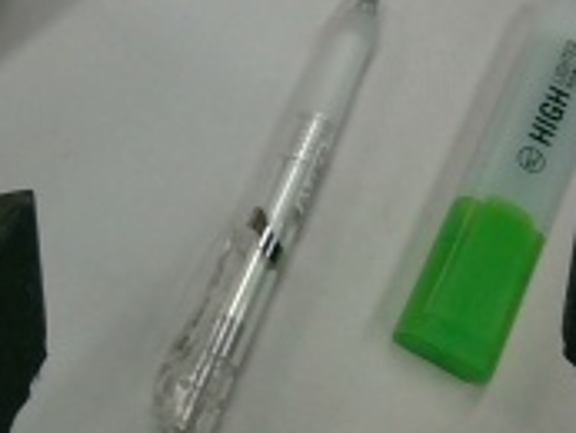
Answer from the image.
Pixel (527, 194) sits 7.2 inches from the camera.
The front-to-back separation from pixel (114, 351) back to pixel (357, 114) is 1.4 inches.
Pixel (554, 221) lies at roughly 7.8 inches from the camera.
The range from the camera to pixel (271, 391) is 6.7 inches.
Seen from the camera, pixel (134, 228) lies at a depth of 7.0 inches.
